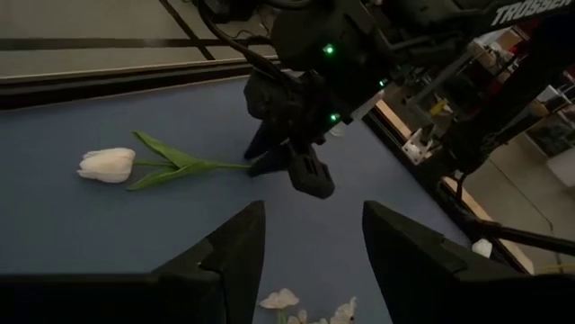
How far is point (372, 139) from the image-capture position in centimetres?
63.5

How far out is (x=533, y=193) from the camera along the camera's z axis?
13.163 feet

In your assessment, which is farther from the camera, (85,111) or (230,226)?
(85,111)

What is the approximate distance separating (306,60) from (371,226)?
0.574ft

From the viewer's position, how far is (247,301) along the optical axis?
3.17 inches

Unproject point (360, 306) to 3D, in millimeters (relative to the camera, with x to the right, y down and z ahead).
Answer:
(88, 174, 356)

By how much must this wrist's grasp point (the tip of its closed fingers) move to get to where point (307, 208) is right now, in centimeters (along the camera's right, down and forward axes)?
(1.5, 4.2, 29.5)

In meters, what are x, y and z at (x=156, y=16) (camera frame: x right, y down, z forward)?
(-0.873, -0.973, 1.899)

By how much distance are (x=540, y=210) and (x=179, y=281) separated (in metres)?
5.052

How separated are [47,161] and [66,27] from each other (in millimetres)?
1637

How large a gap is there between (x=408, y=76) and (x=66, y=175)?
0.319m

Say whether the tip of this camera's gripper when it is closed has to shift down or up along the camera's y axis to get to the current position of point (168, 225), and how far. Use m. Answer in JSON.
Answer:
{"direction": "down", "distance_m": 0.041}

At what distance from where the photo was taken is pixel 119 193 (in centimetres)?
27.6

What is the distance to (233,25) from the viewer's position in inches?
93.66

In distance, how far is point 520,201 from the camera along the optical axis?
3.736m

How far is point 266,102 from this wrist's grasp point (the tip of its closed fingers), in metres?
0.186

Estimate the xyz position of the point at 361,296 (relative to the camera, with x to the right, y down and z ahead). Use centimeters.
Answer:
(9.1, 16.7, 36.6)

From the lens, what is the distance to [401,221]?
0.274ft

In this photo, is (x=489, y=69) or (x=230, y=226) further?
(x=489, y=69)

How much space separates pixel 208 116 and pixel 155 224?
0.583 ft

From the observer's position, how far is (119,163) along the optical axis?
27.5 cm

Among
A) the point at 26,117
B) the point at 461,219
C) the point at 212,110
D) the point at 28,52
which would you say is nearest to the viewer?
the point at 26,117

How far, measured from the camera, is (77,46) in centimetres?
141.7

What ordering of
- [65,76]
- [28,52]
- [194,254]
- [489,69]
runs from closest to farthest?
[194,254] < [65,76] < [28,52] < [489,69]

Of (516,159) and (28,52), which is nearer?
(28,52)

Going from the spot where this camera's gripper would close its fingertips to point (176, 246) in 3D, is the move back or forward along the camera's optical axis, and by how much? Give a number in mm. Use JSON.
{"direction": "forward", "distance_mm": 168}
